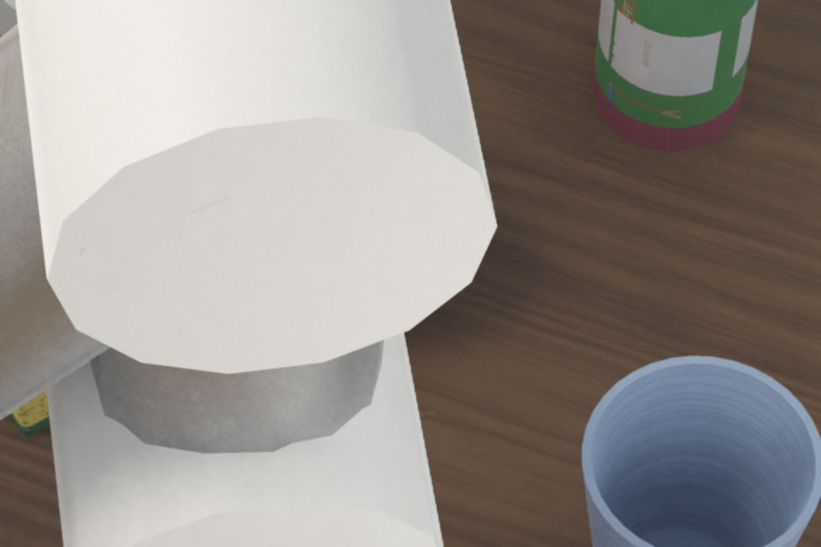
Please verify whether the lens is less than 2 meters from the spot at pixel column 32, row 523. (Y/N)
Y
Please verify whether the lens is less than 2 meters from the spot at pixel column 682, row 95. (Y/N)
Y
Please verify whether the lens is less than 0.6 meters from the spot at pixel column 693, row 436. (Y/N)
N
